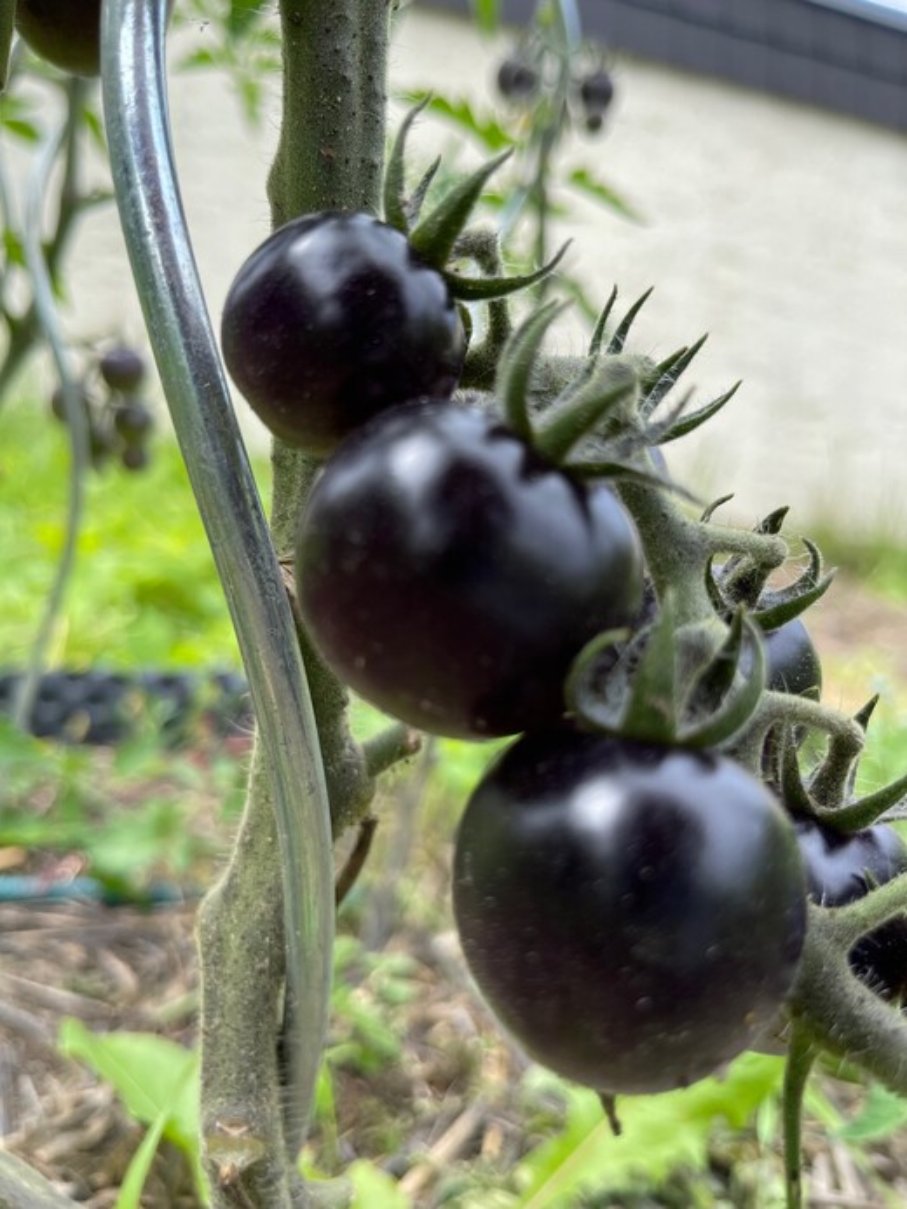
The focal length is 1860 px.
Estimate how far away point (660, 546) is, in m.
0.22
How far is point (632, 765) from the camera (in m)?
0.20
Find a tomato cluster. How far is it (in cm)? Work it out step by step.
Position in the image: (489, 646)
Edge pixels: (286, 227), (747, 1044)
Span in the image = sqrt((747 - 286)**2 + (1044 - 227)**2) = 938 px
Real span ~ 10.3 cm
Depth = focal length * real span / span in the image = 1860 * 10.3 / 938 = 20.4 cm
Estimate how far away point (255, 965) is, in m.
0.29
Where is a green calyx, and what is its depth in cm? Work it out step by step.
Position in the image: (449, 222)
Edge pixels: (393, 145), (506, 295)
Span in the image = sqrt((506 - 393)**2 + (295 - 145)**2) = 188 px
Real span ~ 2.4 cm
Depth = focal length * real span / span in the image = 1860 * 2.4 / 188 = 23.7 cm
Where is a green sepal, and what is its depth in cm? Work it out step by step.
Position in the image: (654, 683)
Edge pixels: (646, 740), (668, 590)
Span in the image = sqrt((668 - 646)**2 + (740 - 590)**2) = 152 px
Real span ~ 1.6 cm
Depth = focal length * real span / span in the image = 1860 * 1.6 / 152 = 19.6 cm
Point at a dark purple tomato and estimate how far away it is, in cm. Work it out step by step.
Position in the image: (628, 906)
Edge pixels: (503, 756), (743, 1049)
Span in the image = sqrt((743 - 503)**2 + (1049 - 756)**2) = 379 px
Real span ~ 4.1 cm
Depth = focal length * real span / span in the image = 1860 * 4.1 / 379 = 20.1 cm
